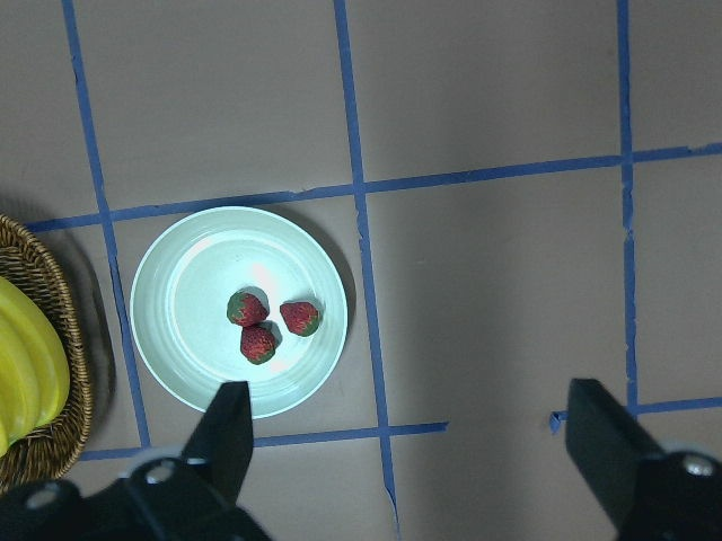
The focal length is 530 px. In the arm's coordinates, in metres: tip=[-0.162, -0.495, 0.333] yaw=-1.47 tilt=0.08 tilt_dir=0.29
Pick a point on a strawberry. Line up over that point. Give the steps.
Strawberry: at (301, 318)
Spot straight below the gripper: (396, 263)
Error right in the image ≈ -0.084 m
Error up in the image ≈ -0.044 m
Image right, in the arm's axes = (cos(yaw), sin(yaw)) = (cos(-1.47), sin(-1.47)) = (0.101, -0.995)
Image up, in the arm's axes = (-sin(yaw), cos(yaw)) = (0.995, 0.101)
Move = error right × image right + error up × image up = -0.084 × (0.101, -0.995) + (-0.044) × (0.995, 0.101) = (-0.052, 0.079) m
Target = tip + move = (-0.162, -0.495) + (-0.052, 0.079) = (-0.214, -0.416) m
Length of the move = √((-0.052)² + 0.079²) = 0.095 m
Lined up to begin with (within 0.02 m)? 0.095 ≥ 0.02, so no
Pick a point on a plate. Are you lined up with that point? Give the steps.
Plate: at (223, 250)
Spot straight below the gripper: (396, 263)
Error right in the image ≈ -0.157 m
Error up in the image ≈ 0.015 m
Image right, in the arm's axes = (cos(yaw), sin(yaw)) = (cos(-1.47), sin(-1.47)) = (0.101, -0.995)
Image up, in the arm's axes = (-sin(yaw), cos(yaw)) = (0.995, 0.101)
Move = error right × image right + error up × image up = -0.157 × (0.101, -0.995) + 0.015 × (0.995, 0.101) = (-0.001, 0.158) m
Target = tip + move = (-0.162, -0.495) + (-0.001, 0.158) = (-0.163, -0.337) m
Length of the move = √((-0.001)² + 0.158²) = 0.158 m
Lined up (within 0.02 m)? 0.158 ≥ 0.02, so no
